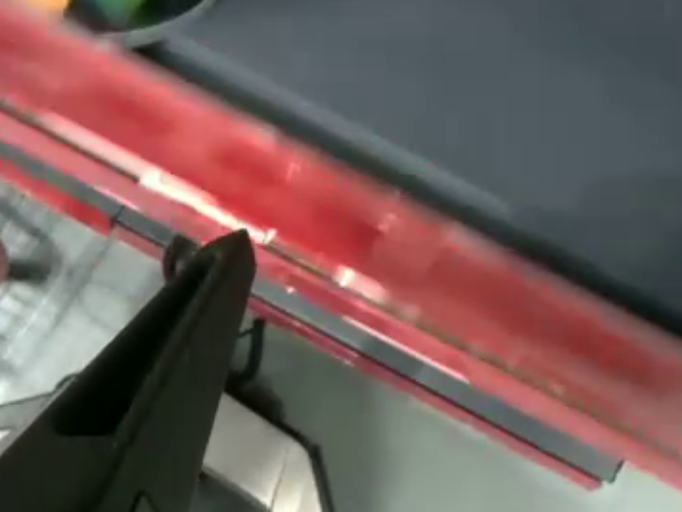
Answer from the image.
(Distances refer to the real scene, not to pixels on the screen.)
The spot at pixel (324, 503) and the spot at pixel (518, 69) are 91 cm apart.
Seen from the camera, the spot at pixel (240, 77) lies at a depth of 17 cm.
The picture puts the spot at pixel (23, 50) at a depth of 19 cm.
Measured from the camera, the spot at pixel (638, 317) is 15 cm away.
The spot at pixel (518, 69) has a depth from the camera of 17 cm.
